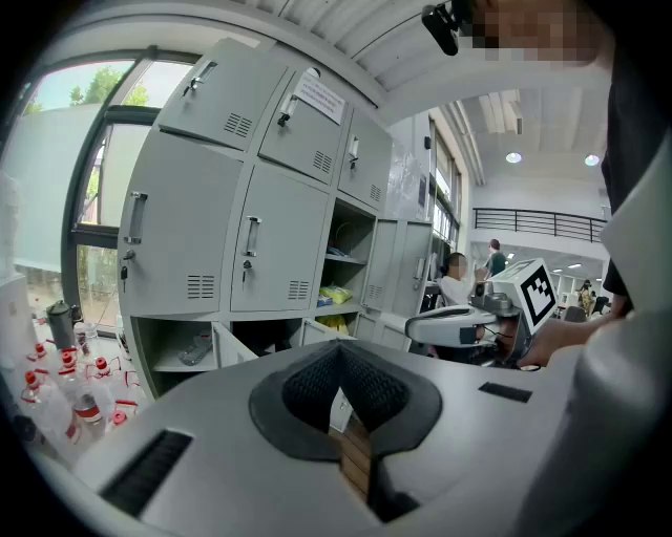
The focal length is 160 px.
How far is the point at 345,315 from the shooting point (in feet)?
2.770

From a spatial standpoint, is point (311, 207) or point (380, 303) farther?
point (380, 303)

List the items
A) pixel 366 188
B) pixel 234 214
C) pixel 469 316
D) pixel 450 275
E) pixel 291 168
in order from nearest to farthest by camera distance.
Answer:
pixel 469 316
pixel 234 214
pixel 291 168
pixel 366 188
pixel 450 275

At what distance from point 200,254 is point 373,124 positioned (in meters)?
0.884

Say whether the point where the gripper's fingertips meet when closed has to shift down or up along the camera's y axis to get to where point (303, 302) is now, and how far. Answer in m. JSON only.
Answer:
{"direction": "down", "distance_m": 0.073}

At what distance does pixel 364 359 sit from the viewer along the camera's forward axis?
0.077 m

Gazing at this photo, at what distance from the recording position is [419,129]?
1.754 metres

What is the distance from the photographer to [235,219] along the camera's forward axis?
370mm

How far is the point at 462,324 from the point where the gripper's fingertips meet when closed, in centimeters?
13.3

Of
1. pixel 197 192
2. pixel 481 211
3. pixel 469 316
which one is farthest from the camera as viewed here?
pixel 481 211

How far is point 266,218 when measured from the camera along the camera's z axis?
1.379 feet

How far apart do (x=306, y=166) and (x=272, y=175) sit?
0.387 ft

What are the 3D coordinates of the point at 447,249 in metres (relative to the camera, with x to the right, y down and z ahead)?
(1.699, -0.273, 2.166)

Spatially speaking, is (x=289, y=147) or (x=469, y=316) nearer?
(x=469, y=316)

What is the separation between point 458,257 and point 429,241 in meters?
1.060

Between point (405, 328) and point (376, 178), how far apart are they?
2.281 feet

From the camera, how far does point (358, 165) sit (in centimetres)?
59.4

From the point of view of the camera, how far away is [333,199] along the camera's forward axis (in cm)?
55.0

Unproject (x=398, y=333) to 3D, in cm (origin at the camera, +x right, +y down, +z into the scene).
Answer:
(25.2, 27.7, 61.0)

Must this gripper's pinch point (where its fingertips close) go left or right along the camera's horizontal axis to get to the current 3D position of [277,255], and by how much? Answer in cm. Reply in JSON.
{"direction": "left", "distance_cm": 18.8}

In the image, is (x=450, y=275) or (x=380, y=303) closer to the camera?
(x=380, y=303)

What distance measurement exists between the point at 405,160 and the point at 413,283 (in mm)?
847

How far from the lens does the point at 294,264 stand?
49.9cm

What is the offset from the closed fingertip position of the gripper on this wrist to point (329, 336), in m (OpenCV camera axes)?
(-0.036, 0.174, 0.383)

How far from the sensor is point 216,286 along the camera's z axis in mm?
363

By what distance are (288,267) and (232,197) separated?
25.8 cm

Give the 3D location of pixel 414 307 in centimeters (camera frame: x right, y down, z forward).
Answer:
(32.4, 17.5, 62.4)
